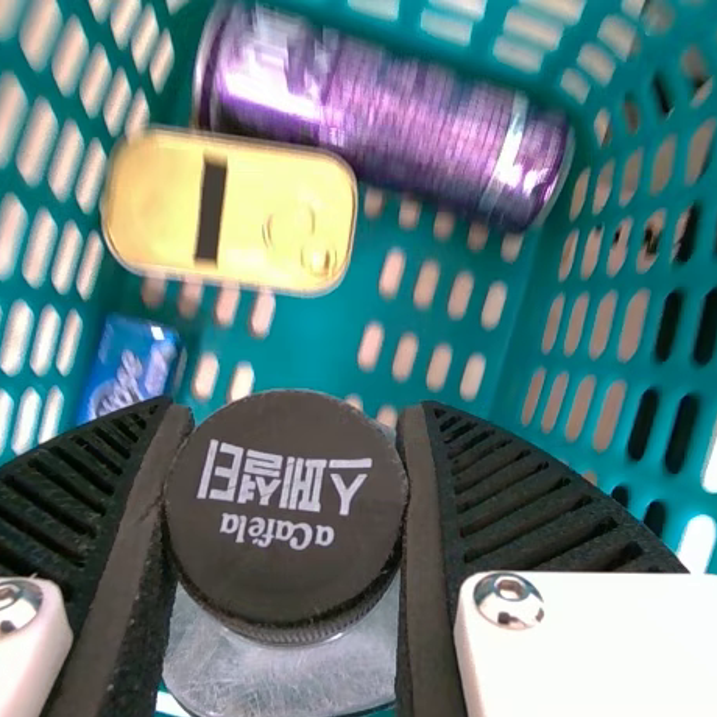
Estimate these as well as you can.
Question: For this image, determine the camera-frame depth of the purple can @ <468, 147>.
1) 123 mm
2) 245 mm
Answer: 2

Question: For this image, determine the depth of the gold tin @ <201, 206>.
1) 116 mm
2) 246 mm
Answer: 2

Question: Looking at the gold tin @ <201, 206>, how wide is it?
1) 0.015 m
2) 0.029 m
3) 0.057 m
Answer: 3

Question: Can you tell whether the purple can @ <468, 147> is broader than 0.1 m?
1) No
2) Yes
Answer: 1

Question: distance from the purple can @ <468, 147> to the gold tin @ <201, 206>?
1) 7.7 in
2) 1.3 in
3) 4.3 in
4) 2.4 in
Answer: 3

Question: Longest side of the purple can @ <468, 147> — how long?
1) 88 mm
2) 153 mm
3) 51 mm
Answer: 2

